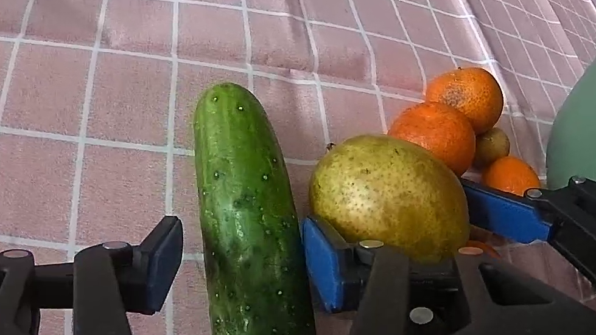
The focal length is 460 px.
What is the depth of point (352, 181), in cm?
15.8
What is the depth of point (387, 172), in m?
0.155
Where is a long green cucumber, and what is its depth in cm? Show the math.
Pixel: (248, 217)
Edges: (200, 223), (296, 213)
Size in pixels = √((296 - 200)² + (223 - 213)²) = 97 px
Physical size ≈ 3.4 cm
Distance from the camera = focal length × physical size / size in pixels = 460 × 3.4 / 97 = 16.1 cm
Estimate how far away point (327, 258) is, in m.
0.114
